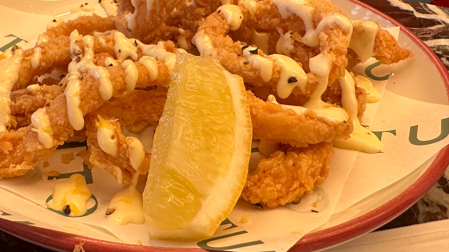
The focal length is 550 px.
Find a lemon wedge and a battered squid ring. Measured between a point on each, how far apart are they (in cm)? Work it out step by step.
Lemon wedge: pixel (197, 151), depth ≈ 20.7 cm
Battered squid ring: pixel (27, 137), depth ≈ 23.4 cm
Offset across the image ≈ 7.2 cm
Depth offset = 23.4 - 20.7 = 2.7 cm
Distance = √(offset across the image² + depth offset²) = √(7.2² + 2.7²) = 7.7 cm
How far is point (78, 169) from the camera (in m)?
0.240
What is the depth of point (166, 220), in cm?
20.1
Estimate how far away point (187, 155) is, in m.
0.206
